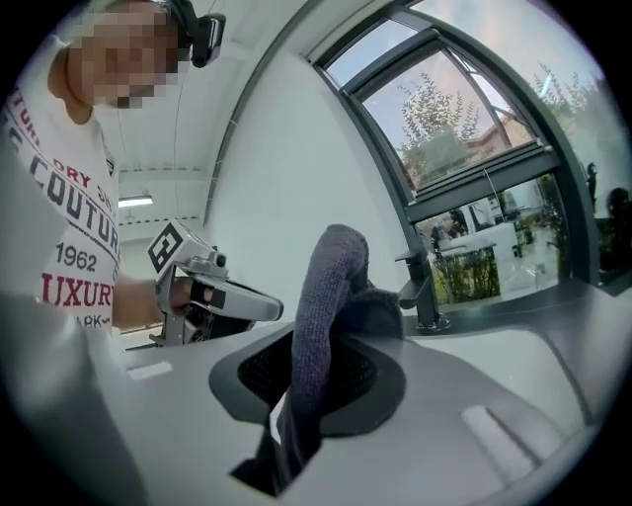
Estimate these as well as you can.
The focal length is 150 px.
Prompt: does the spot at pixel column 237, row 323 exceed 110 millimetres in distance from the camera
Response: Yes

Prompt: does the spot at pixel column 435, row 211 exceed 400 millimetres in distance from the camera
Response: Yes

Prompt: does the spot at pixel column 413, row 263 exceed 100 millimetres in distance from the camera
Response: Yes

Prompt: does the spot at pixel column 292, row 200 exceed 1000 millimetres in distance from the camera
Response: No

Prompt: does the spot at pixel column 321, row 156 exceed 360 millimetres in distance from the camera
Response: Yes

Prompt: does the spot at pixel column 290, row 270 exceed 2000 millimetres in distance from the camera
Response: No

